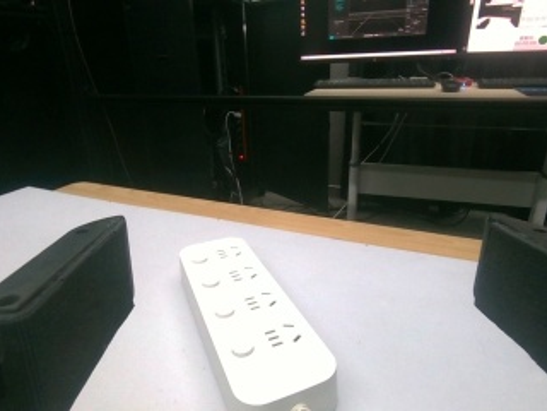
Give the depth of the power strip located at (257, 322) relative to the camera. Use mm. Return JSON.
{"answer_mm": 269}
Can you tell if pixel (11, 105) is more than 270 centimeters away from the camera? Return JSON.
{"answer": false}
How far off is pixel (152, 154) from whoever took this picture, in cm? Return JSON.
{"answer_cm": 172.3}
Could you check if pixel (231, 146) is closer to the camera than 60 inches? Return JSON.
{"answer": false}
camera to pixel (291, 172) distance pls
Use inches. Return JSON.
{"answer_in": 88.8}
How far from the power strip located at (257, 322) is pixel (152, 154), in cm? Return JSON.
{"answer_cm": 158.8}
